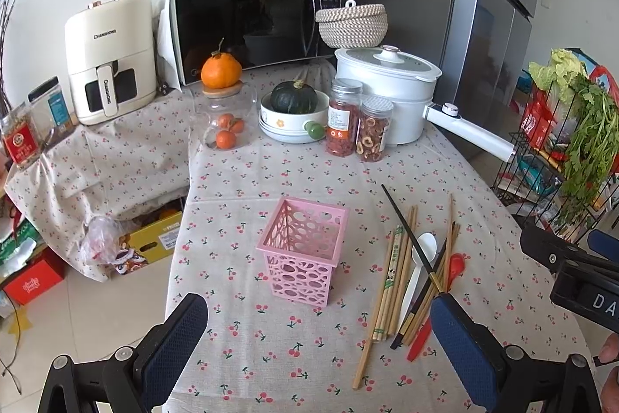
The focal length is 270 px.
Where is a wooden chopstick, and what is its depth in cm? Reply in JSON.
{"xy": [388, 256], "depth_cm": 36.6}
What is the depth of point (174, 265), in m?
0.34
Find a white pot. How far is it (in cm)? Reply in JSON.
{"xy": [392, 73], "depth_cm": 43.2}
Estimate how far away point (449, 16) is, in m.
0.52
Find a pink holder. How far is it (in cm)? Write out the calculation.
Pixel: (301, 242)
Opposite edges: (288, 299), (308, 201)
Apparent span = sqrt((308 - 288)^2 + (299 - 201)^2) = 100 px
Actual span: about 11.9 cm
Distance from the camera = focal length * actual span / apparent span = 270 * 11.9 / 100 = 32.1 cm
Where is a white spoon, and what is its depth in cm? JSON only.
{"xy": [426, 241], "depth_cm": 37.7}
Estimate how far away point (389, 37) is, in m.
0.70
